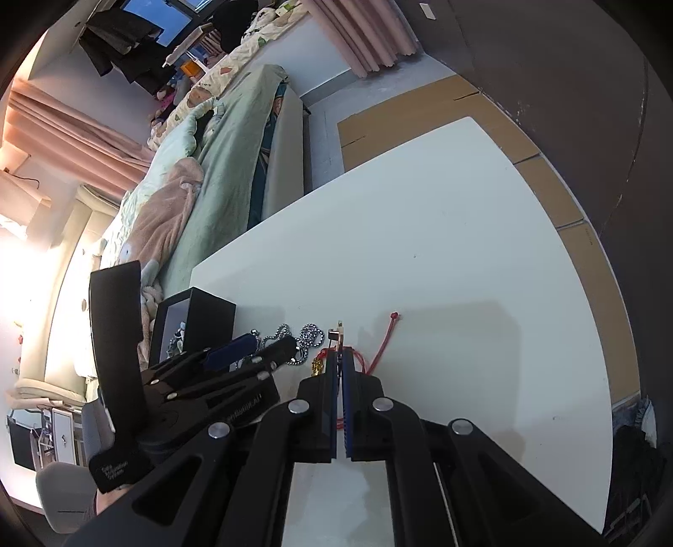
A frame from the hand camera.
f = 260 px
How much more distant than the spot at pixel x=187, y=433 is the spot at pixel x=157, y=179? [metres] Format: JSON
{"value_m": 0.614}

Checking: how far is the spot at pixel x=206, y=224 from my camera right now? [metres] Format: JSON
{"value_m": 0.466}

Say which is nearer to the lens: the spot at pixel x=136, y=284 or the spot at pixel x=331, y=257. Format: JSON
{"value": "spot at pixel x=136, y=284"}

